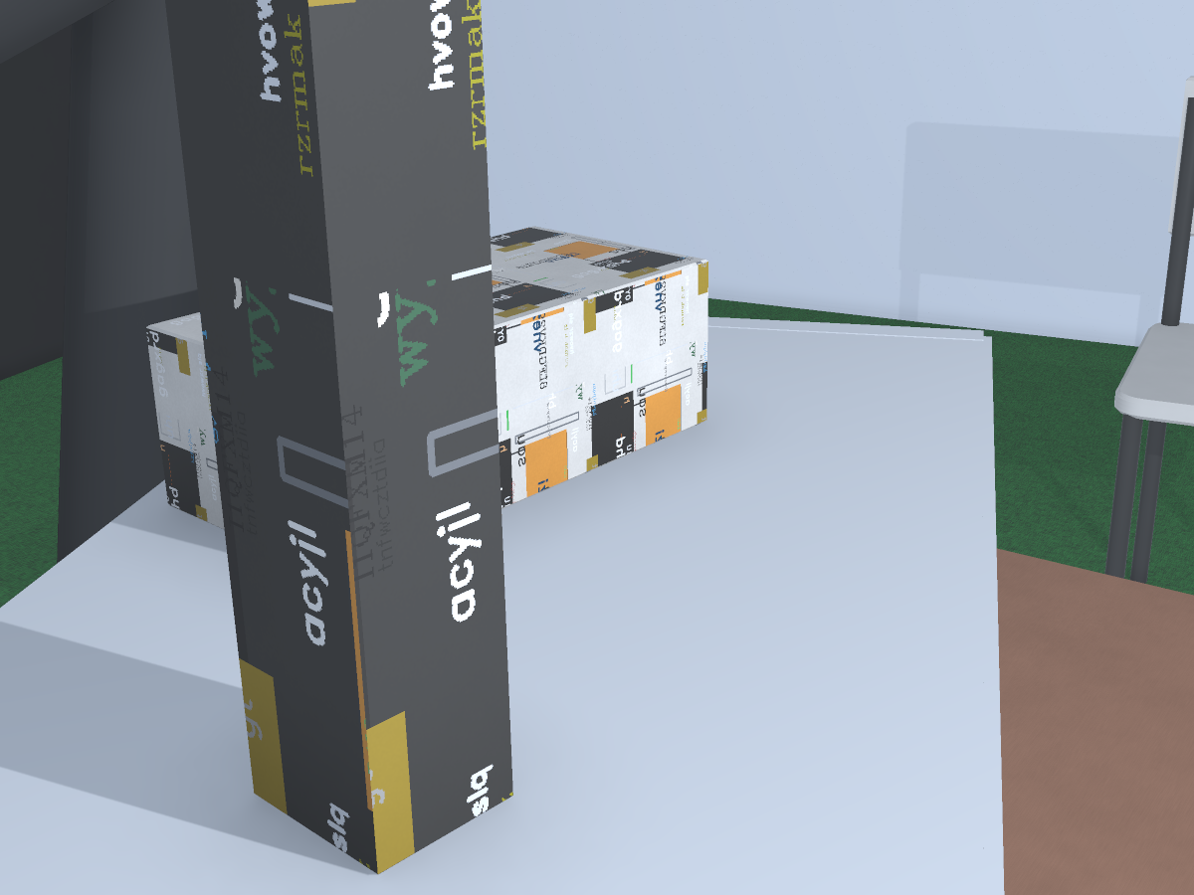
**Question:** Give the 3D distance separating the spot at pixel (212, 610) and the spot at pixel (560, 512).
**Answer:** About 0.117 metres.

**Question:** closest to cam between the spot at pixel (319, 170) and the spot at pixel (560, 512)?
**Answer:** The spot at pixel (319, 170).

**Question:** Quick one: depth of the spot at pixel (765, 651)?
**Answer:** About 0.408 metres.

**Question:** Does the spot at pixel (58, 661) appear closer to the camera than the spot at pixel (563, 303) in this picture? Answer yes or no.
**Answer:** Yes.

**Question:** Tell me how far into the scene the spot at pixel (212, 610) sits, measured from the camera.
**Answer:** About 0.435 metres.

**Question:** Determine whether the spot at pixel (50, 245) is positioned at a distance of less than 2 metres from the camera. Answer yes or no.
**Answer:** No.

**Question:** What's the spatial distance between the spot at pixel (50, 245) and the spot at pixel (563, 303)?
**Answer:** About 3.652 metres.

